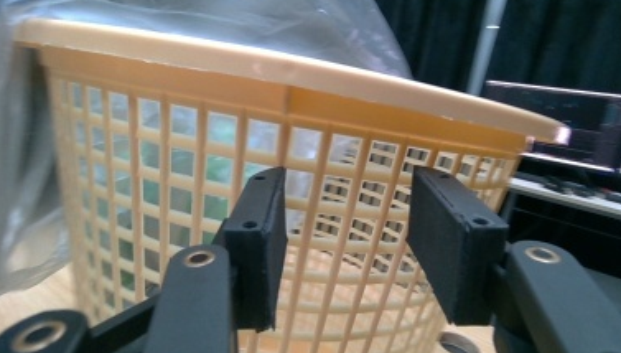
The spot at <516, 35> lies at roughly 186 centimetres from the camera.
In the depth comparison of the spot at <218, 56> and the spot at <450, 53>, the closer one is the spot at <218, 56>.
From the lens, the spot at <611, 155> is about 154 centimetres away.
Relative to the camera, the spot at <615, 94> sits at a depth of 155 centimetres.
